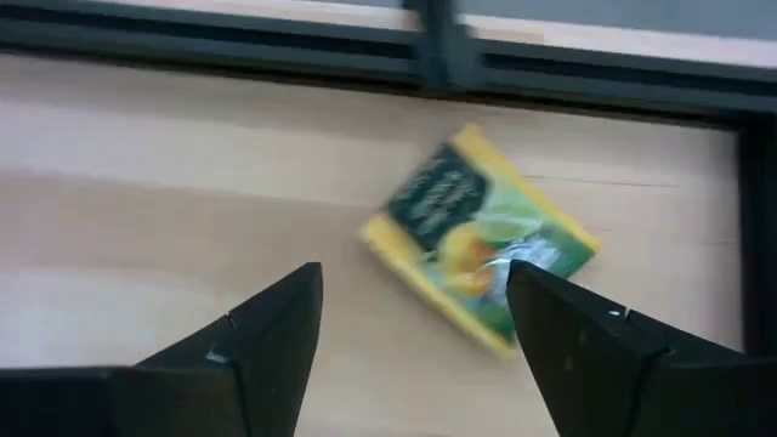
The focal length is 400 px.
Compared with the jaws, is the black frame rail located at (363, 55) on the left or the right?
=> Left.
How far ahead of the fingertips, along the approach axis, is the black frame rail located at (363, 55)?
=> 3.2 in.
Homework: given the wrist camera view, must the robot's hand move up or down to point directly at the black frame rail located at (363, 55)?
=> Up.
